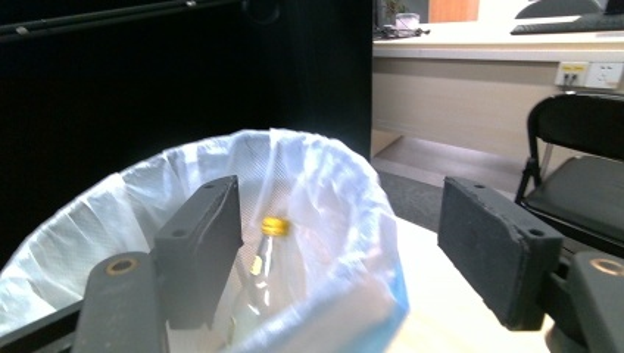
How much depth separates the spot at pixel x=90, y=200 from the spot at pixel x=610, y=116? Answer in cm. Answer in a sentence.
The spot at pixel x=610, y=116 sits 41.1 cm further back.
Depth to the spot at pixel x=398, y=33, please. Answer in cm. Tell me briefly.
172.6 cm, roughly.
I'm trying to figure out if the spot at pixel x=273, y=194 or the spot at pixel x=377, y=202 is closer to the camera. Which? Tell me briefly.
Closer: the spot at pixel x=377, y=202
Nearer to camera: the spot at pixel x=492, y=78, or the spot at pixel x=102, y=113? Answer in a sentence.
It's the spot at pixel x=102, y=113.
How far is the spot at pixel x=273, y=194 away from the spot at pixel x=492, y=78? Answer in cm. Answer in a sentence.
That's roughly 140.5 cm.
